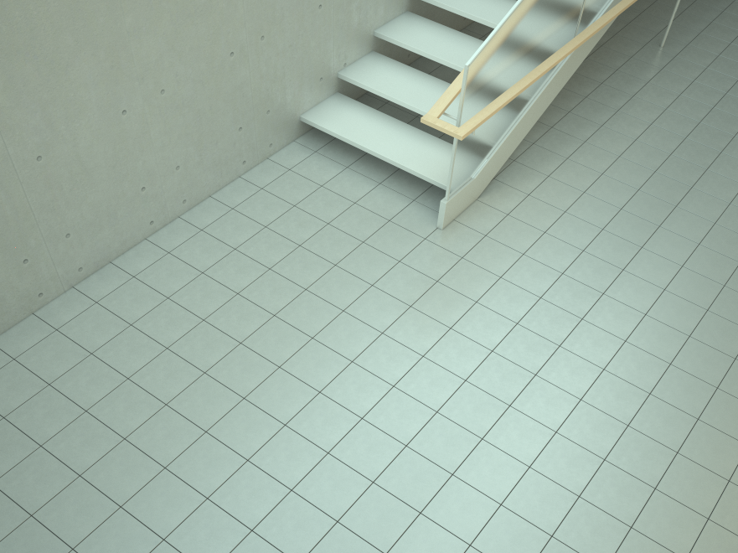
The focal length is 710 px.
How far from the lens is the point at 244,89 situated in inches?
221

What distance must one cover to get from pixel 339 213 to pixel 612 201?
215cm

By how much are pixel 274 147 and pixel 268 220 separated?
0.86 metres

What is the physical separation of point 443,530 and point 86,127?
10.3 ft

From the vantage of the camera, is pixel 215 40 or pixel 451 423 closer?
pixel 451 423

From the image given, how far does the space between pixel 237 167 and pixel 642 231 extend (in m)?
3.11

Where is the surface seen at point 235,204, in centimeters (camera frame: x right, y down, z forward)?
(-99, -51, 566)

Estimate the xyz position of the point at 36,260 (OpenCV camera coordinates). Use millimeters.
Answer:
(-2048, -85, 4603)

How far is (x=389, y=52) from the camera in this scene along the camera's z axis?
7.00m

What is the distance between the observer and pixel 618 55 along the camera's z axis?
25.2ft

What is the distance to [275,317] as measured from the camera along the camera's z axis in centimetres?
478

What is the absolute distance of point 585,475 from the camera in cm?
393

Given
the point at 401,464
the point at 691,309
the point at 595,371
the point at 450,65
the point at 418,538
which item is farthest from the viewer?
the point at 450,65

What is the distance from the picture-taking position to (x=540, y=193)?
5.95 metres

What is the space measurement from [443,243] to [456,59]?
5.68ft

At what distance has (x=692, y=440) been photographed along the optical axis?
164 inches

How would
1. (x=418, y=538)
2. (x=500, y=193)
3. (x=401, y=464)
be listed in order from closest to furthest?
1. (x=418, y=538)
2. (x=401, y=464)
3. (x=500, y=193)

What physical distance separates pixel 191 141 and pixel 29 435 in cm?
235

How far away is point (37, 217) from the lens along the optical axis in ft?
14.8

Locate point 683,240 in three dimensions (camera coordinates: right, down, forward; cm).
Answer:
(237, -25, 558)

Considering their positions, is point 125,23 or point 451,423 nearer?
point 451,423

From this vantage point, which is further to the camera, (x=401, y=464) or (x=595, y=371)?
(x=595, y=371)

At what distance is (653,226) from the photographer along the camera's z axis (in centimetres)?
570
